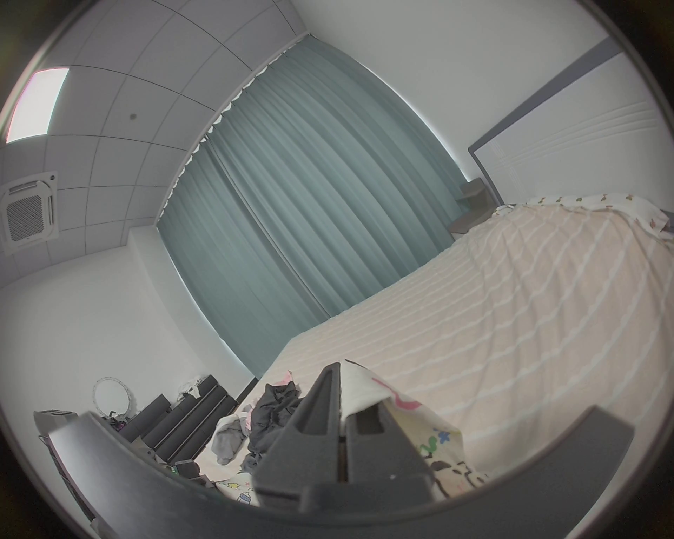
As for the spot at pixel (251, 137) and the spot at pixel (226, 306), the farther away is the spot at pixel (226, 306).
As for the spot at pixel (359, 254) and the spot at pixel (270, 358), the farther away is the spot at pixel (270, 358).
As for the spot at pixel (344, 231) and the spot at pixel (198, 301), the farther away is the spot at pixel (198, 301).
